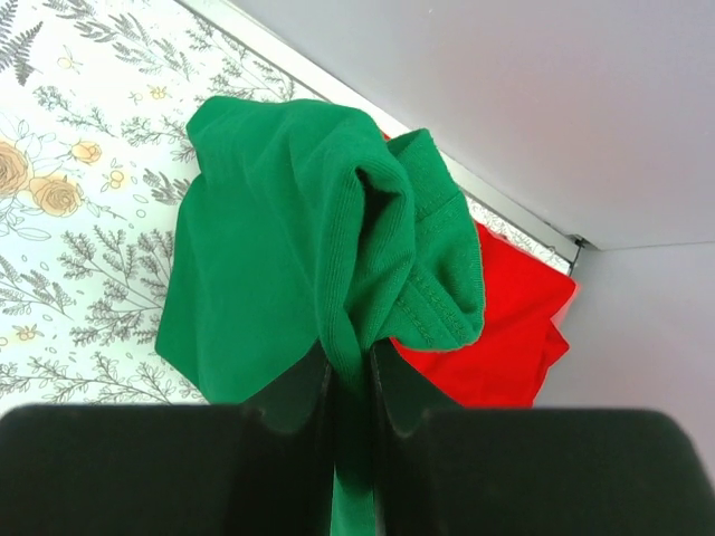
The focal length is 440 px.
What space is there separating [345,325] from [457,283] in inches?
1.63

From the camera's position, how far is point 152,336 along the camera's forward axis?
1.111 feet

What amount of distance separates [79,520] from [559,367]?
53.3 cm

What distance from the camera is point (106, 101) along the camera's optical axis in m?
0.327

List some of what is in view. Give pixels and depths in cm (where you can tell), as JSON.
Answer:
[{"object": "red shirt", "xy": [503, 324], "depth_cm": 40.0}, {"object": "green shirt", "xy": [279, 245]}]

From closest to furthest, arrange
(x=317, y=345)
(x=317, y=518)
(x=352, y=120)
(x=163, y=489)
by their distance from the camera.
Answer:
(x=163, y=489) → (x=317, y=518) → (x=317, y=345) → (x=352, y=120)

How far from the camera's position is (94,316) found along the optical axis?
0.323 metres

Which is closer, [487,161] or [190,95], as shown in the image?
[190,95]

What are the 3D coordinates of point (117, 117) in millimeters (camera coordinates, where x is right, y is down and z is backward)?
(-182, -118, -330)

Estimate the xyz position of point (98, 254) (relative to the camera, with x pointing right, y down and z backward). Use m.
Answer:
(-0.193, -0.014, -0.324)

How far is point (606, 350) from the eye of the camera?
0.454 metres

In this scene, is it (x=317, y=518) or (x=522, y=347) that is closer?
(x=317, y=518)

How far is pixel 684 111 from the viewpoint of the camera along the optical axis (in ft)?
0.959

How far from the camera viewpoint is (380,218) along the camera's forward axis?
0.394 ft

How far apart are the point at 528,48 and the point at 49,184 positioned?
13.85 inches

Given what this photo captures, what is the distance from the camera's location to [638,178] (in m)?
0.372

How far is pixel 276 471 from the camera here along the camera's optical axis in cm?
4.4

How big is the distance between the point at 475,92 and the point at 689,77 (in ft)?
0.475
